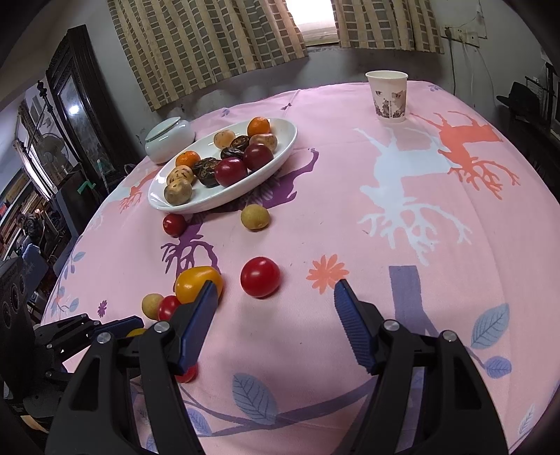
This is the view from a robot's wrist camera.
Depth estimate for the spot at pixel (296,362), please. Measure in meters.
approx. 0.126 m
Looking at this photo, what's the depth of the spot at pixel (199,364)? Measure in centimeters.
approx. 14.0 cm
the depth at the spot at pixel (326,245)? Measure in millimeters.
approx. 183 mm
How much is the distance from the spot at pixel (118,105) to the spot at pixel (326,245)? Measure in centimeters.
approx. 168.1 cm
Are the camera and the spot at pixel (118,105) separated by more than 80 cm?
yes
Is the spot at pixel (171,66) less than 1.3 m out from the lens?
yes
